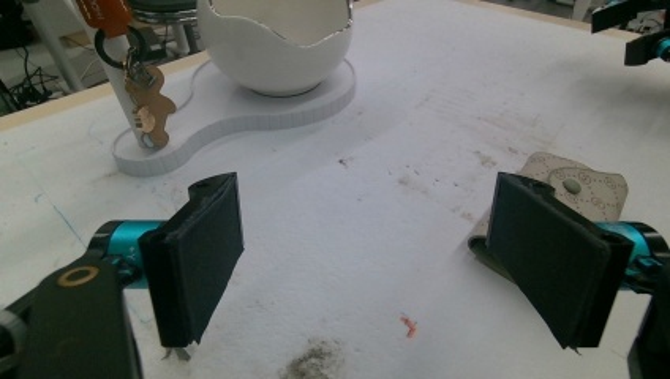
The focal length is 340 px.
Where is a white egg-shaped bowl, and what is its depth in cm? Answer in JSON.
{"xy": [275, 41], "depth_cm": 26.3}
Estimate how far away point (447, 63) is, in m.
0.42
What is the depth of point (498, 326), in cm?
17.9
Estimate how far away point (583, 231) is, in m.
0.07
